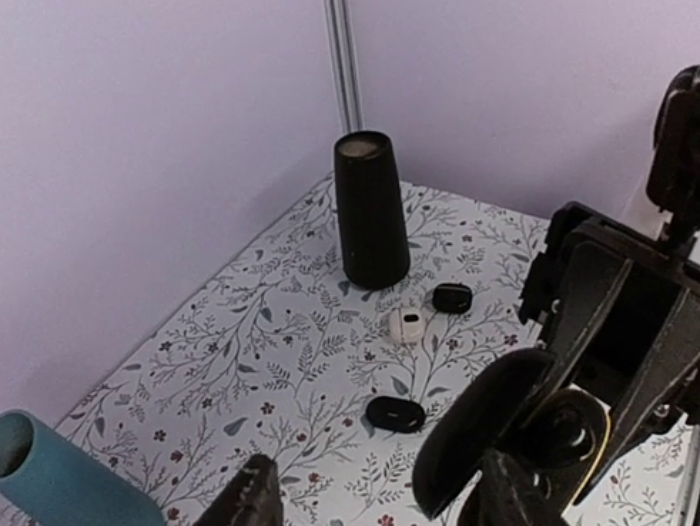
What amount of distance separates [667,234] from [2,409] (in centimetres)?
68.1

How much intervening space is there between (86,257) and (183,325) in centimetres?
18.4

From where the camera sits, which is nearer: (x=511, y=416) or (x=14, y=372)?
(x=511, y=416)

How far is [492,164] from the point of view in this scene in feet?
2.667

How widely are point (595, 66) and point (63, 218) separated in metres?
0.739

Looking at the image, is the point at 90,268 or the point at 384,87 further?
the point at 384,87

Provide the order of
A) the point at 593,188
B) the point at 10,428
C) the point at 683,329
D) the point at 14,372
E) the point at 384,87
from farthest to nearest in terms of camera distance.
the point at 384,87
the point at 593,188
the point at 14,372
the point at 10,428
the point at 683,329

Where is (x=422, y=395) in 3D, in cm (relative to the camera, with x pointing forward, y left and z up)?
(55.3, -8.4, -15.6)

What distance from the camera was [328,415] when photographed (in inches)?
21.67

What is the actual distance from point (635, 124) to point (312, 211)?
1.812 ft

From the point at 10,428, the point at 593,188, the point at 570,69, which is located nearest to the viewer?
the point at 10,428

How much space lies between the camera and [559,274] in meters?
0.181

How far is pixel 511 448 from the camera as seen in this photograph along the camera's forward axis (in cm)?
11.4

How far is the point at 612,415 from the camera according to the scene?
0.401ft

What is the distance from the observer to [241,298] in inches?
27.98

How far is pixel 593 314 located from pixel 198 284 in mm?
669

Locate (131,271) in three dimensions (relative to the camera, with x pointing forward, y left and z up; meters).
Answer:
(0.622, 0.299, -0.015)

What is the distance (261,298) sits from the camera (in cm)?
70.5

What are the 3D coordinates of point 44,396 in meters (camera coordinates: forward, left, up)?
(0.544, 0.403, -0.182)

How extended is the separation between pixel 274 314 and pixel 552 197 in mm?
500

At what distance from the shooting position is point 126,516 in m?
0.392

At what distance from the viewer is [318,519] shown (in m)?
0.457
